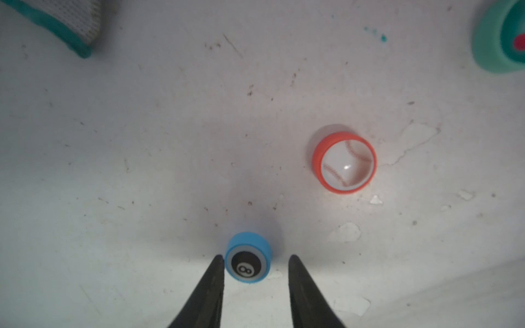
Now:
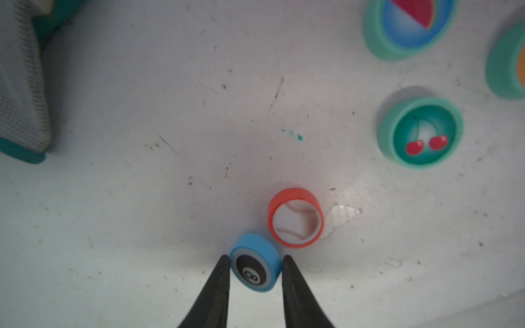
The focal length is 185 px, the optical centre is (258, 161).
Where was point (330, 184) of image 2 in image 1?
[409, 97]
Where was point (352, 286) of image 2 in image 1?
[414, 222]
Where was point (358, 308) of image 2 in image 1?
[417, 249]
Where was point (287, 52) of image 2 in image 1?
out of view
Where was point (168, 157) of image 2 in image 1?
[230, 60]
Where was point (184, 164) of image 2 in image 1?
[247, 69]
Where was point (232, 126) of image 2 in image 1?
[308, 22]
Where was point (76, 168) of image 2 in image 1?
[122, 73]
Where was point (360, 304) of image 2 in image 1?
[420, 244]
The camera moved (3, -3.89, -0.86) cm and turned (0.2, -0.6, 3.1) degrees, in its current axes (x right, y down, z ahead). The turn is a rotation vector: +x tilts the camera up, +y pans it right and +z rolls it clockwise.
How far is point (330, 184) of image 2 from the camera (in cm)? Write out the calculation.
Match in image 1: (409, 97)
Lens distortion: small
Corrected for the turn = (409, 97) rotated by (-0.2, 0.6, -3.1) degrees = (408, 89)
Parallax in y = 89 - 184 = -95 px
Pixels from centre = 89 - 161 = -72 px
Depth = (focal length · move down - pixels from centre · move ahead) / parallax = (185 · (-3.89) - (-72) · (-0.86)) / (-95) = (-719.65 - 61.92) / (-95) = -781.57 / (-95) = 8.2 cm
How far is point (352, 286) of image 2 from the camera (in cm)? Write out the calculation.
Match in image 1: (414, 222)
Lens distortion: small, but non-square pixels can throw off triangulation
Depth by eye ≈ 10.0 cm
